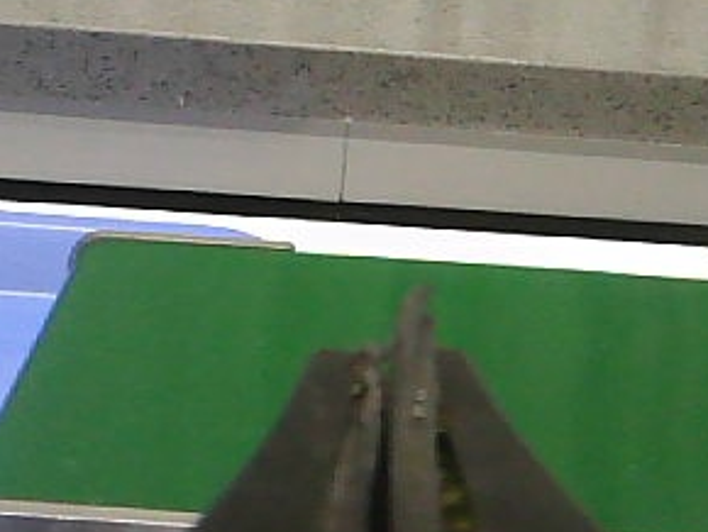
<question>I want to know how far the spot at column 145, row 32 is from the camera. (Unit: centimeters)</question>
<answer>58 cm</answer>
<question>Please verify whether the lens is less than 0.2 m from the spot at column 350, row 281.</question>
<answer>Nope</answer>
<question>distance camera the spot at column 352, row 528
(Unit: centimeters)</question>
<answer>9 cm</answer>
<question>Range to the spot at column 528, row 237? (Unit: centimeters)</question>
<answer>64 cm</answer>
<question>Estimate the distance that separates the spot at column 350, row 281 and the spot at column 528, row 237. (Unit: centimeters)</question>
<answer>23 cm</answer>
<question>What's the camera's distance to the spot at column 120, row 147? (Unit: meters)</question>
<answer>0.62 m</answer>
